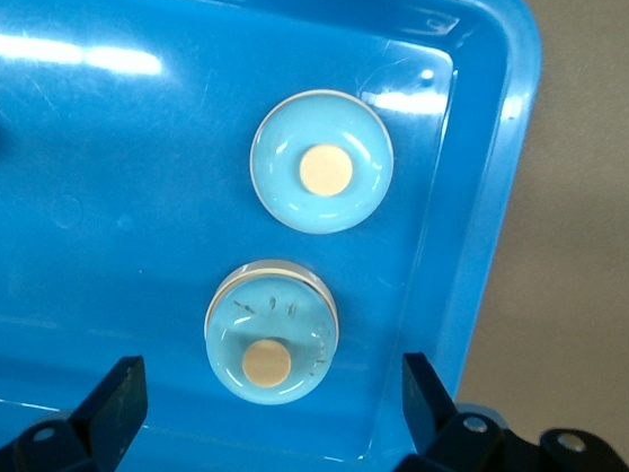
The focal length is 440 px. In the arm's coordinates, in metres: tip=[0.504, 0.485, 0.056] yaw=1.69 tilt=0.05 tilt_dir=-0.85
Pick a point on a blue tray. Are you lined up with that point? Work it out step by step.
Blue tray: at (507, 156)
Spot straight below the gripper: (276, 346)
Offset right in the image ≈ 0.095 m
Offset up in the image ≈ 0.074 m
Image right, in the arm's axes = (cos(yaw), sin(yaw)) = (cos(1.69), sin(1.69)) = (-0.119, 0.993)
Image up, in the arm's axes = (-sin(yaw), cos(yaw)) = (-0.993, -0.119)
Move = offset right * image right + offset up * image up = 0.095 * (-0.119, 0.993) + 0.074 * (-0.993, -0.119) = (-0.085, 0.086) m
New position = tip + move = (0.504, 0.485) + (-0.085, 0.086) = (0.419, 0.571) m
Length of the move = sqrt((-0.085)^2 + 0.086^2) = 0.121 m
Lined up (within 0.02 m)? 0.121 >= 0.02, so no
